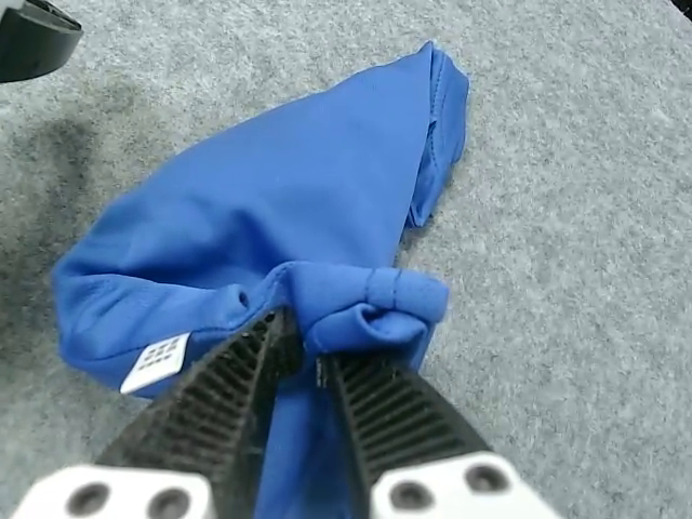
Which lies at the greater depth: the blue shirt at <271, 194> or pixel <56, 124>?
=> pixel <56, 124>
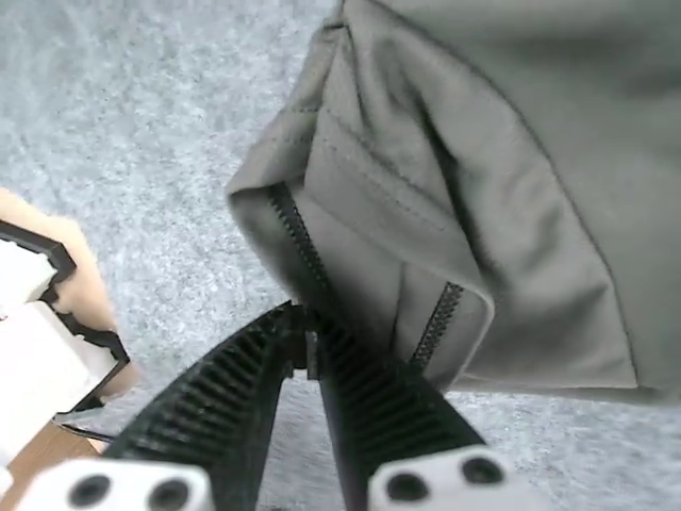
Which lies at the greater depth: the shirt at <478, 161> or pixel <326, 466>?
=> pixel <326, 466>
